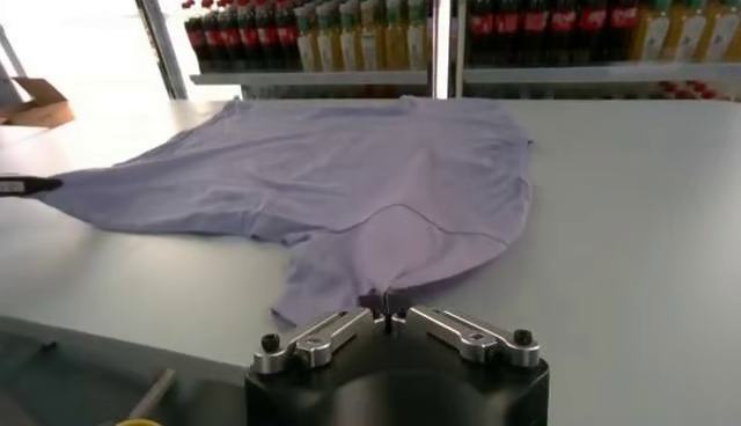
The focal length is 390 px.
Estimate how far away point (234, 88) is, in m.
1.654
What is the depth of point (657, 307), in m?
0.281
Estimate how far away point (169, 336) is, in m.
0.293
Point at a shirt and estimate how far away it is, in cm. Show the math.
Location: (346, 174)
Opposite edges: (71, 215), (528, 209)
Apparent size = √((528 - 71)² + (215 - 209)²) = 457 px
True size ≈ 51.3 cm
Depth = focal length × true size / apparent size = 390 × 51.3 / 457 = 43.8 cm
